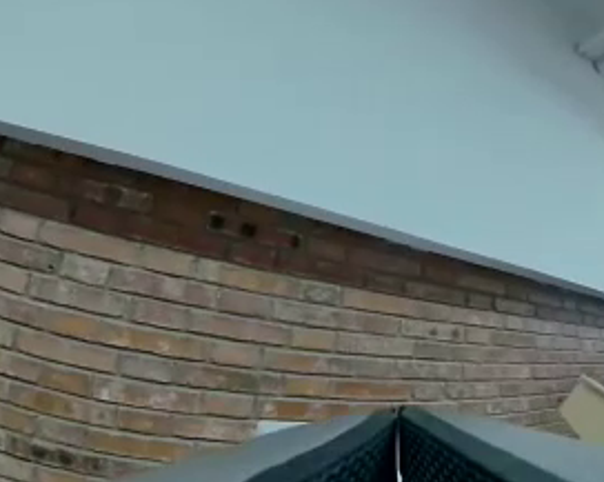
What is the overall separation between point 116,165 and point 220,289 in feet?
1.27

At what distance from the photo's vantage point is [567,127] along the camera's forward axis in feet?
3.82

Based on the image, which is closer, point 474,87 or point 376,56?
point 376,56

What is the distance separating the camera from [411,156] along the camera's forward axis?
86.0cm

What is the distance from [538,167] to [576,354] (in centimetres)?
85.6

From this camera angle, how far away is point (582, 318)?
115.0 cm

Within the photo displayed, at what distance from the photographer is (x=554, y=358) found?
3.456 ft

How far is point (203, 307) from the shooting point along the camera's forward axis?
77.7cm

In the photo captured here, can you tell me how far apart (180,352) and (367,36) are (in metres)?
0.97

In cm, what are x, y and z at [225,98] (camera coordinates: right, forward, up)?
(-18.0, 74.1, 31.7)

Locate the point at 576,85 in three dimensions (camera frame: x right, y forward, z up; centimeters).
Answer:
(137.9, 128.2, 85.2)

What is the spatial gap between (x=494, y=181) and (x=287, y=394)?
880 mm

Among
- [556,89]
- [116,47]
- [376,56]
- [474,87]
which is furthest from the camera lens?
[556,89]

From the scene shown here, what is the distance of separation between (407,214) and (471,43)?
79.8 cm

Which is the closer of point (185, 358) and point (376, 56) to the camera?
point (185, 358)

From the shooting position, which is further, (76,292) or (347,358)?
(347,358)

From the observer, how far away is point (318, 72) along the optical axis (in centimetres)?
82.3

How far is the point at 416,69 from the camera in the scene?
0.93 m

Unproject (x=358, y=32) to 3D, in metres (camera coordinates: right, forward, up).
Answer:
(0.140, 0.888, 0.614)

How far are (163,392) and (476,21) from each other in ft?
5.29

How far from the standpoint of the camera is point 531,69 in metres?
1.15

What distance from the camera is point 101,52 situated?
2.224ft

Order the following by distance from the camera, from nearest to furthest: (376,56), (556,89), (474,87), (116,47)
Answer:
(116,47) → (376,56) → (474,87) → (556,89)
